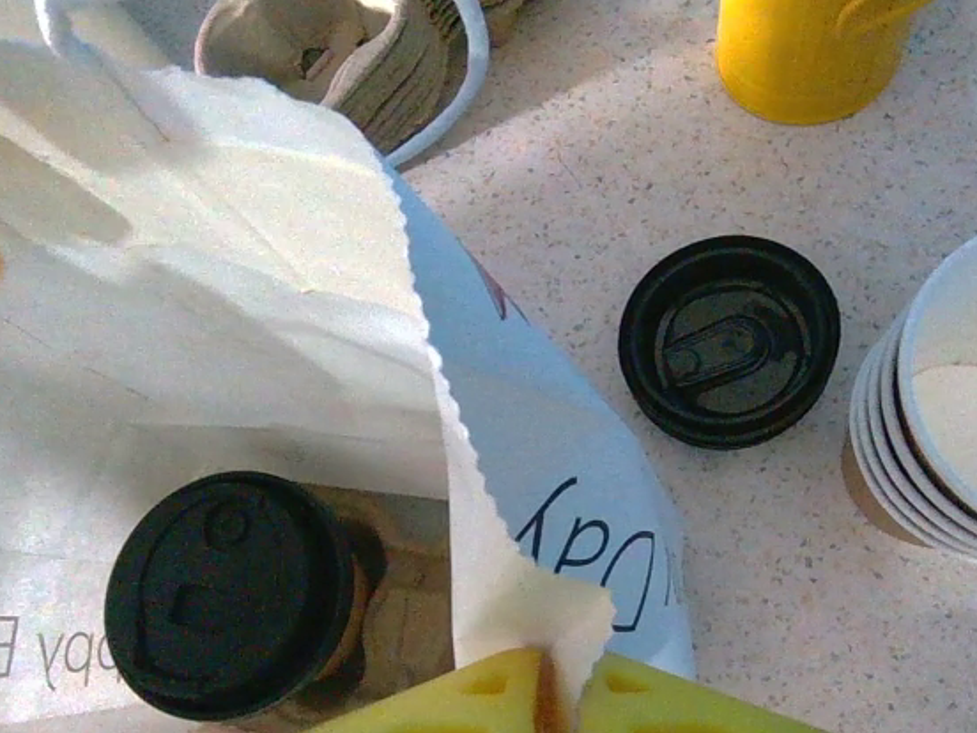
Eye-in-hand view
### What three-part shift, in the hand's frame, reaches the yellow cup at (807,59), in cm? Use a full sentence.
Reaching the yellow cup at (807,59) means the fingers travel 11.5cm to the right, 8.3cm up and 28.0cm forward.

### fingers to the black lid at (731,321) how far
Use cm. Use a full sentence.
From the end effector fingertips to the black lid at (731,321) it is 24.3cm.

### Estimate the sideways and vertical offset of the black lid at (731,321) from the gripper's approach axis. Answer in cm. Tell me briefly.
You'd move 8.1cm to the right and 2.2cm down.

